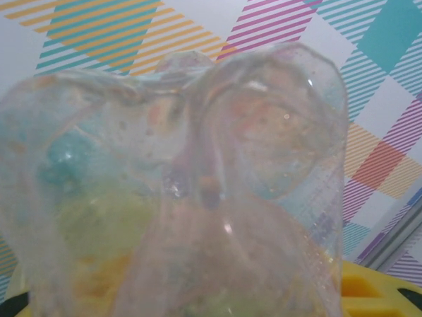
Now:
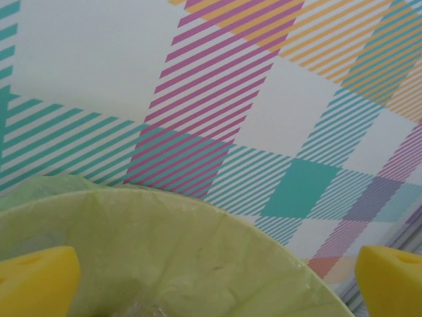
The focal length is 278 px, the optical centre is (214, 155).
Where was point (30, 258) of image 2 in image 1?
on the gripper
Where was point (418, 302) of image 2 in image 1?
on the gripper
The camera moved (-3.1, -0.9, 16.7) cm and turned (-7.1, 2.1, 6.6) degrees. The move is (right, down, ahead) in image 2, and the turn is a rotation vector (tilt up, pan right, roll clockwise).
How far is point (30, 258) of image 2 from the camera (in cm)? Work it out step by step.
Same point in image 1: it moves with the camera, so can't triangulate
Depth ≈ 8.1 cm
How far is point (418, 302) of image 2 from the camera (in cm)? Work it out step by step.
Same point in image 1: it moves with the camera, so can't triangulate
Depth ≈ 6.7 cm
